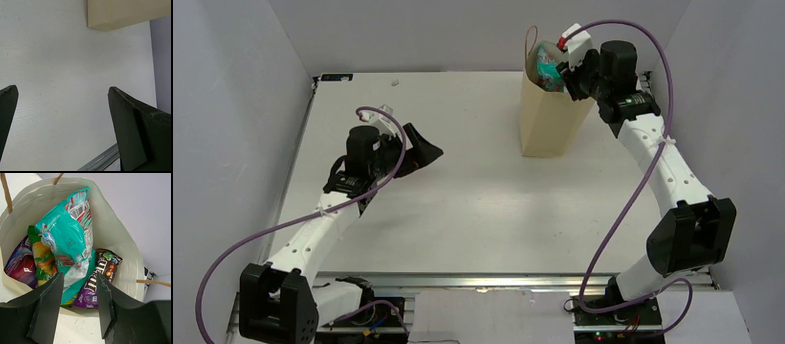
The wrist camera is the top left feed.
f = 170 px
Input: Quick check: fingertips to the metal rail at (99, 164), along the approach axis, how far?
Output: 7 millimeters.
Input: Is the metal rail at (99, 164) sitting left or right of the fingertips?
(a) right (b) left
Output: a
